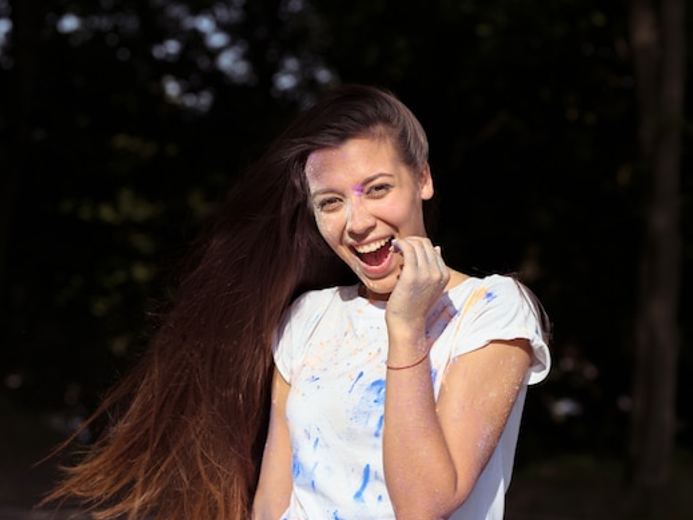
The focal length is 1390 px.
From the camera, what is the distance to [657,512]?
13.7 metres

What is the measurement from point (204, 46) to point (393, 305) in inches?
799

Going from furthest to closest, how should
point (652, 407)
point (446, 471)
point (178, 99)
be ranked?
point (178, 99)
point (652, 407)
point (446, 471)

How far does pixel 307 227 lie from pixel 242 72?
1984cm

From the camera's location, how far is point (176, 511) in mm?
2905

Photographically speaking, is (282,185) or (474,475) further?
(282,185)

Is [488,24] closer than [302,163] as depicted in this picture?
No

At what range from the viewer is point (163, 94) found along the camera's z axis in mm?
21852

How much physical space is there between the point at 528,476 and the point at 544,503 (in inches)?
101

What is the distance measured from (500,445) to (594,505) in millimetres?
12427

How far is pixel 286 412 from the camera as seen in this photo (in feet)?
8.90

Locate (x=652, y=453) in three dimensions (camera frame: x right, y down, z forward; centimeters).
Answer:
(307, 195, 1398)

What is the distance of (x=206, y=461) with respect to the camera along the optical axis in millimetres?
2884

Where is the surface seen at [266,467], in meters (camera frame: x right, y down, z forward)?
(-0.16, 0.41, 2.78)

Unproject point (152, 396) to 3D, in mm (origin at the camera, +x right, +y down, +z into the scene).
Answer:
(-412, 290, 2967)

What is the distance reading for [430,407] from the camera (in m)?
2.30

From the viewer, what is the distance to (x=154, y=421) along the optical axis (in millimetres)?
2934

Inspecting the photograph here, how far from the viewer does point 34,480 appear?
15954mm

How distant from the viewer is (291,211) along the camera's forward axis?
9.82 ft

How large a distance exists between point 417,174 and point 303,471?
1.98 ft

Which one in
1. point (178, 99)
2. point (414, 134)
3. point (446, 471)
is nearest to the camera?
point (446, 471)

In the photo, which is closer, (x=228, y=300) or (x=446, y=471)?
(x=446, y=471)

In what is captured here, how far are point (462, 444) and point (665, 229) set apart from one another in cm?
1247
